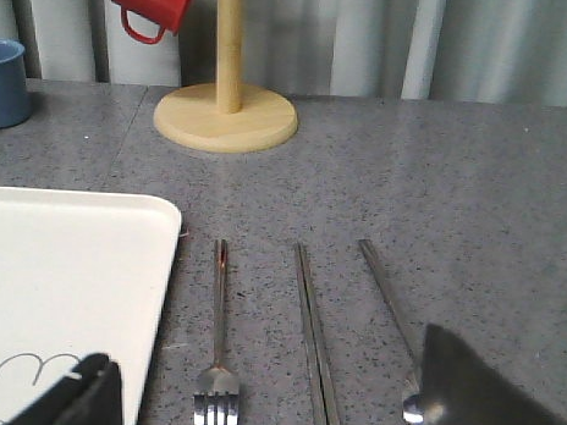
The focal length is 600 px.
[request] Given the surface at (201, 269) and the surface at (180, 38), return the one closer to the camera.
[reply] the surface at (201, 269)
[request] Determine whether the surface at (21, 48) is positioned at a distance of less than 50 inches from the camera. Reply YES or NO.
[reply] YES
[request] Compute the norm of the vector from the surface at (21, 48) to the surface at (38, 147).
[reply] about 4.1 inches
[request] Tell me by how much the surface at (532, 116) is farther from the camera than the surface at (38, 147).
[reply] about 5.4 inches
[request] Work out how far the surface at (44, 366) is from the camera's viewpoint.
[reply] about 13.3 inches
